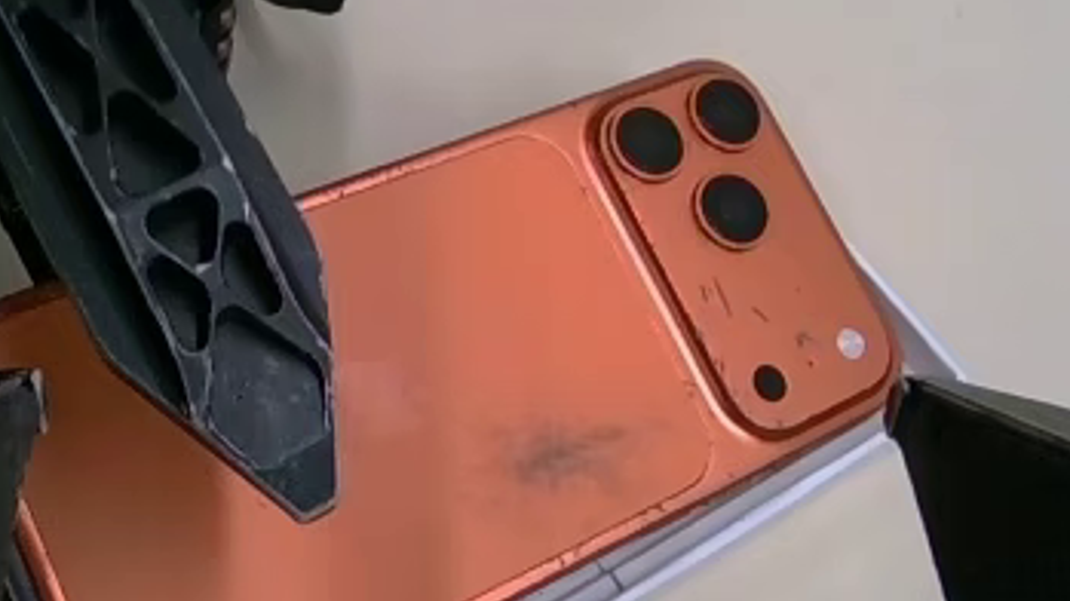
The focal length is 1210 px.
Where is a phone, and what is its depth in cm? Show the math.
Location: (608, 311)
Edge pixels: (325, 191), (524, 589)
Size in pixels = √((524 - 325)² + (589 - 191)²) = 445 px
Actual size ≈ 7.2 cm
Depth = focal length · actual size / size in pixels = 1210 · 7.2 / 445 = 19.6 cm
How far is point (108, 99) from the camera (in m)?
0.136
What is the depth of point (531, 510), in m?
0.185
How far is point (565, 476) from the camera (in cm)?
18.8
